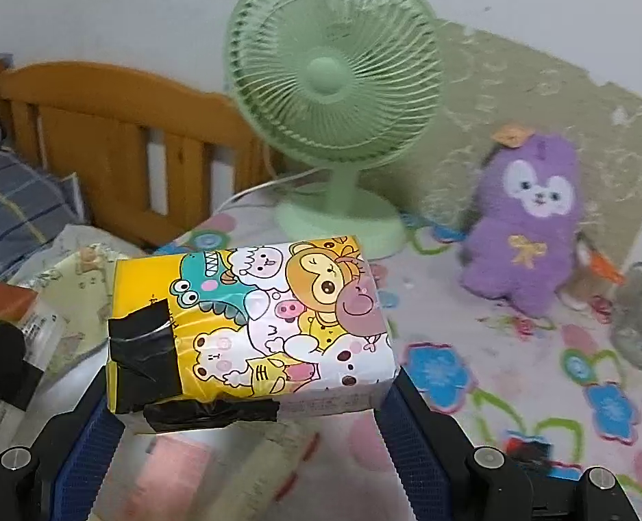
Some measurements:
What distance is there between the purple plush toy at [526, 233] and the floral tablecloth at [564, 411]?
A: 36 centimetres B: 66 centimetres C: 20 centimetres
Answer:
C
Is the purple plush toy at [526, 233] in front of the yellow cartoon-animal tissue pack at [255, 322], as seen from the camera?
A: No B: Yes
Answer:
A
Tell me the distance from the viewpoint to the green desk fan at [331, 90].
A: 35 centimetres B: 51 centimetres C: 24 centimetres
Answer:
A
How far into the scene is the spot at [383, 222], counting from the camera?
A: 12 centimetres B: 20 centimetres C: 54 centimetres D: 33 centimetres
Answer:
C
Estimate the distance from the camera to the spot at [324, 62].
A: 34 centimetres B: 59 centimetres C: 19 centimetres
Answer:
A
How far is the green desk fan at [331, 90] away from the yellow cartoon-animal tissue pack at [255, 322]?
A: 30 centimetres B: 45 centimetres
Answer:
A
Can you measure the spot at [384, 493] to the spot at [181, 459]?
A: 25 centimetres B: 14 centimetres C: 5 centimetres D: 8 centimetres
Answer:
B
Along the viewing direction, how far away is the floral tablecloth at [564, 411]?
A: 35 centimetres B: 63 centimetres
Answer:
A
